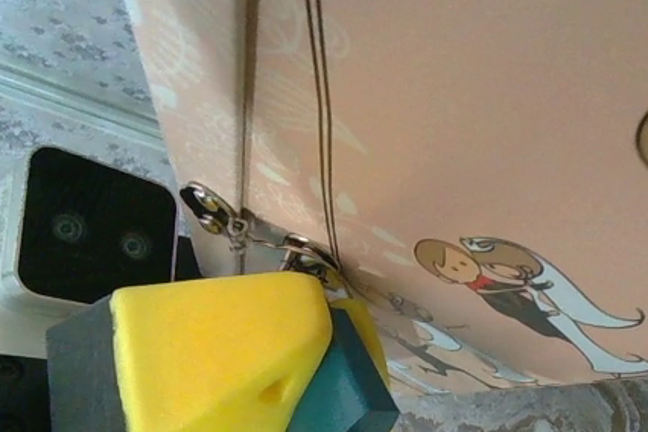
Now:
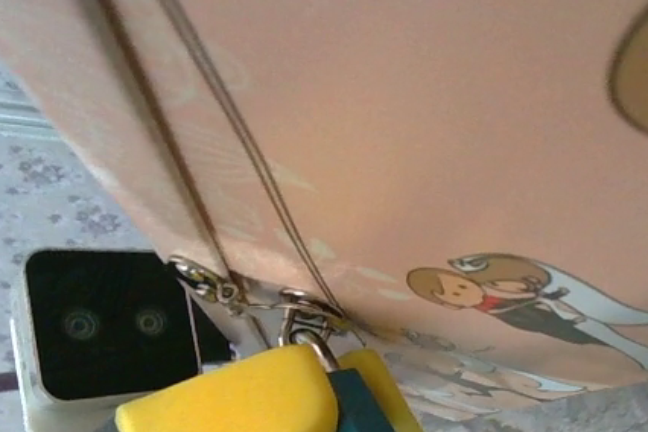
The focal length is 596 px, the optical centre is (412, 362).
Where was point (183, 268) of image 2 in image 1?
moved
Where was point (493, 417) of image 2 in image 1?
[413, 409]
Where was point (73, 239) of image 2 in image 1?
hidden
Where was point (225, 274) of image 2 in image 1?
moved
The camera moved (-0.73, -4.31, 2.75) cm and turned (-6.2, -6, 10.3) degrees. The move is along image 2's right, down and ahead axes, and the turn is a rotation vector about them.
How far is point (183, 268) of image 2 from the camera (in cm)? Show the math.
In image 1: it moved, so can't triangulate
Depth ≈ 11.2 cm
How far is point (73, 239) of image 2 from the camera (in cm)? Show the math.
In image 1: hidden, so can't triangulate
Depth ≈ 71.6 cm
